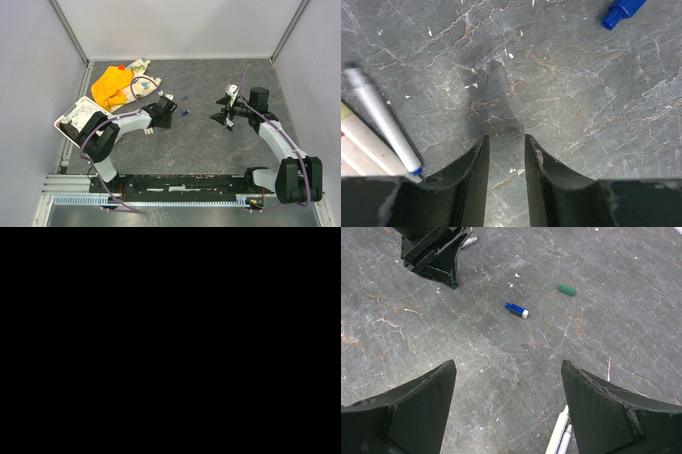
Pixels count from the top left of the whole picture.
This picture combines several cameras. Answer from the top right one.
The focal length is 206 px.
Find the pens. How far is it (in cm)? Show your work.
Location: (376, 118)
Edge pixels: (348, 63), (421, 171)
Size in the image = √((421 - 348)² + (171 - 63)²) = 130 px
Physical size ≈ 8.9 cm
Distance = focal length × physical size / size in the image = 206 × 8.9 / 130 = 14.1 cm
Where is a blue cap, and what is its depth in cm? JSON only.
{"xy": [622, 11], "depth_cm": 12.5}
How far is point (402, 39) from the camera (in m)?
0.128
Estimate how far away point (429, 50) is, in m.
0.132
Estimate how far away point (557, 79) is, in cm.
14.6
